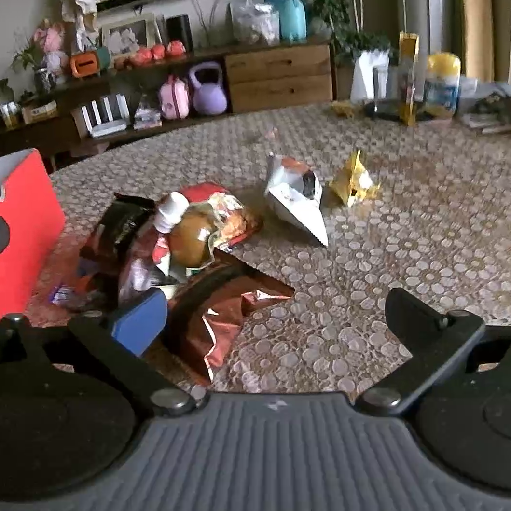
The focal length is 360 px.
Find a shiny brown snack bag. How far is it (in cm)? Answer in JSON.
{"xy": [208, 309], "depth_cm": 22.8}
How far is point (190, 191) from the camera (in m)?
0.327
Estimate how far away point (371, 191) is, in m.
0.388
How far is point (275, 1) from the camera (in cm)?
162.1
